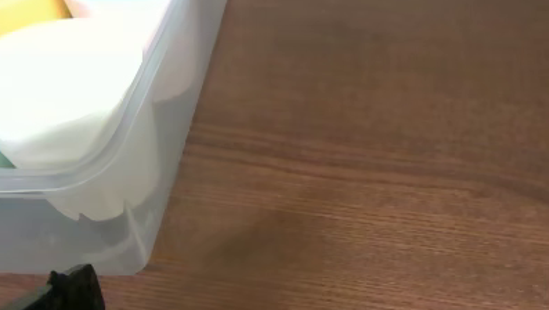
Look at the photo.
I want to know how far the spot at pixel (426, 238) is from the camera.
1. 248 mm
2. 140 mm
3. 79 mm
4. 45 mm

1

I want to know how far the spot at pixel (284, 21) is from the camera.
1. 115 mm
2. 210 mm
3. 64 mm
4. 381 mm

4

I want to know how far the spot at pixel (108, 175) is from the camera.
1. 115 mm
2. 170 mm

2

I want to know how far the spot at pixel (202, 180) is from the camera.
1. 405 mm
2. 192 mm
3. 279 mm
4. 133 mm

3

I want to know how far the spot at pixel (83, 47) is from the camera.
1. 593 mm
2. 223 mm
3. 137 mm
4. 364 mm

2

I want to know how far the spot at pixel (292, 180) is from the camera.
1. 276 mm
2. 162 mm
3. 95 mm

1

